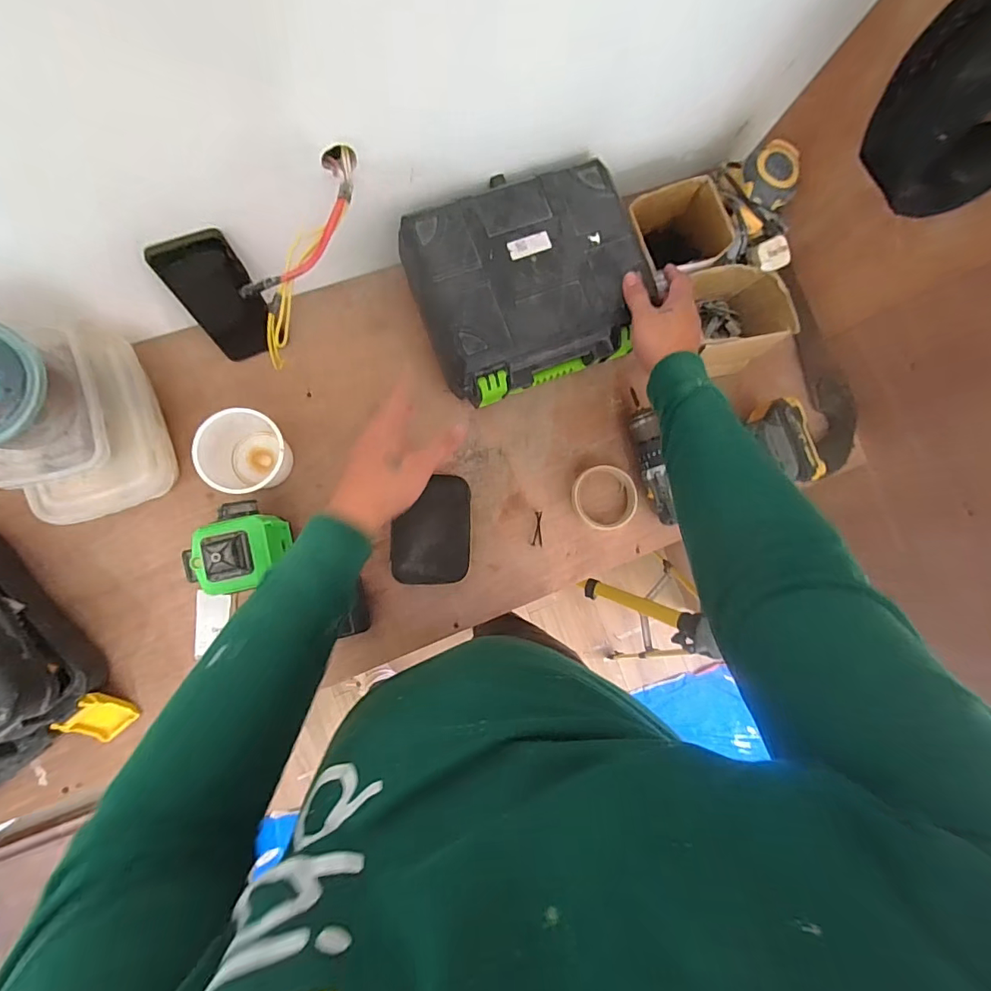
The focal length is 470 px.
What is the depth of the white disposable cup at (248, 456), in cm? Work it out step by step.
Endpoints: (190, 455), (293, 455)
Actual size ≈ 12.4 cm
Size in pixels = 293 − 190 = 103 px
Distance = focal length × actual size ÷ size in pixels = 470 × 12.4 ÷ 103 = 56.6 cm
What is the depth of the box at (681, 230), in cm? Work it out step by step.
Endpoints: (644, 253), (731, 219)
Actual size ≈ 12.8 cm
Size in pixels = √((731 − 644)² + (253 − 219)²) = 93 px
Distance = focal length × actual size ÷ size in pixels = 470 × 12.8 ÷ 93 = 64.7 cm
